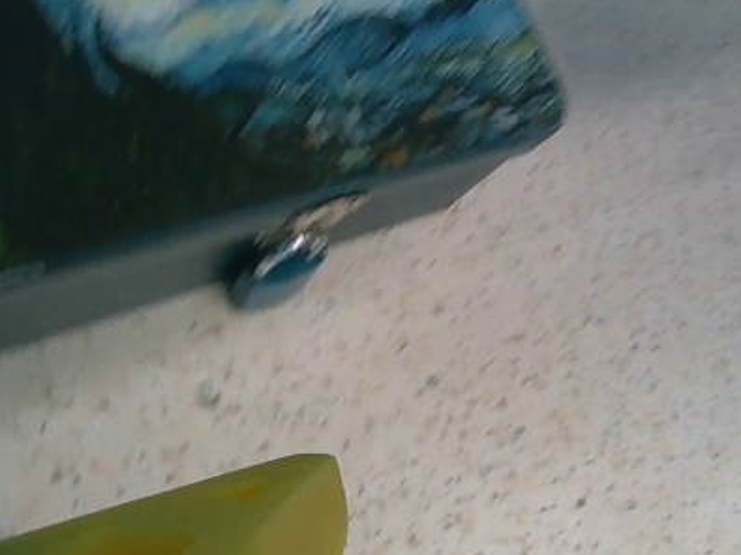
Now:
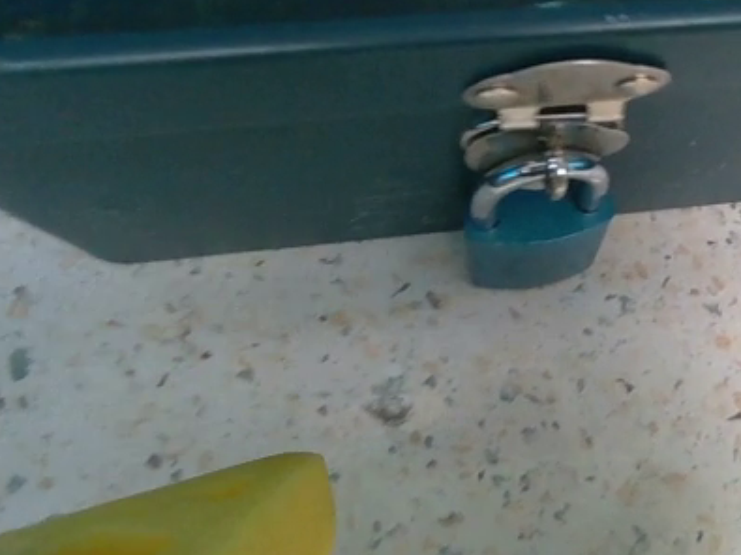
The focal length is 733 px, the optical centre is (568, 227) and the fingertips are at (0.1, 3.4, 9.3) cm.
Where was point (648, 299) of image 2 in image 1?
[341, 296]
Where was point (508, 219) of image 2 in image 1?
[273, 272]
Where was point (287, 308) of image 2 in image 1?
[118, 358]
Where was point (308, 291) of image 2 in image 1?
[129, 344]
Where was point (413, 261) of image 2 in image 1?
[194, 307]
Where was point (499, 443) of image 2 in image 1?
[280, 397]
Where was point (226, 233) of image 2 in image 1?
[72, 320]
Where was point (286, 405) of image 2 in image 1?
[138, 417]
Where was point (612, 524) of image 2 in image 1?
[352, 421]
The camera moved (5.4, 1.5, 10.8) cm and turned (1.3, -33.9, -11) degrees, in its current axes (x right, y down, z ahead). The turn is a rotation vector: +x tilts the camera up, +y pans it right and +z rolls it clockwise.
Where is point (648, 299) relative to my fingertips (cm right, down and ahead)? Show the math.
Same point in image 1: (341, 296)
Lens distortion: small
Without the rotation = (341, 296) rotated by (-1.3, 33.9, 11) degrees = (774, 311)
Parallax in x = 774 − 648 = 126 px
Pixels from centre = 774 − 568 = 206 px
Depth = (focal length × move right − pixels from centre × move ahead) ÷ parallax = (733 × 5.4 − 206 × 10.8) ÷ 126 = (3958.2 − 2224.8) ÷ 126 = 1733.4 ÷ 126 = 13.8 cm
Right of the camera = (x − centre x) × depth ÷ focal length = (648 − 568) × 13.8 ÷ 733 = 1.5 cm
Down from the camera = (y − centre y) × depth ÷ focal length = (299 − 227) × 13.8 ÷ 733 = 1.4 cm
Offset = (right, down, depth) − fingertips = (1.5, 1.4, 13.8) − (0.1, 3.4, 9.3) = (1.4, -2.0, 4.5) cm
Between the fingers? no
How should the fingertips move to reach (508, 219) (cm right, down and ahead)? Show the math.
Same point in image 1: (273, 272)
Lens distortion: small
Without the rotation = (273, 272) rotated by (-1.3, 33.9, 11) degrees = (716, 273)
Parallax in x = 716 − 508 = 208 px
Pixels from centre = 716 − 568 = 148 px
Depth = (focal length × move right − pixels from centre × move ahead) ÷ parallax = (733 × 5.4 − 148 × 10.8) ÷ 208 = (3958.2 − 1598.4) ÷ 208 = 2359.8 ÷ 208 = 11.3 cm
Right of the camera = (x − centre x) × depth ÷ focal length = (508 − 568) × 11.3 ÷ 733 = -0.9 cm
Down from the camera = (y − centre y) × depth ÷ focal length = (219 − 227) × 11.3 ÷ 733 = -0.1 cm
Offset = (right, down, depth) − fingertips = (-0.9, -0.1, 11.3) − (0.1, 3.4, 9.3) = (-1.0, -3.5, 2.0) cm
Between the fingers? no
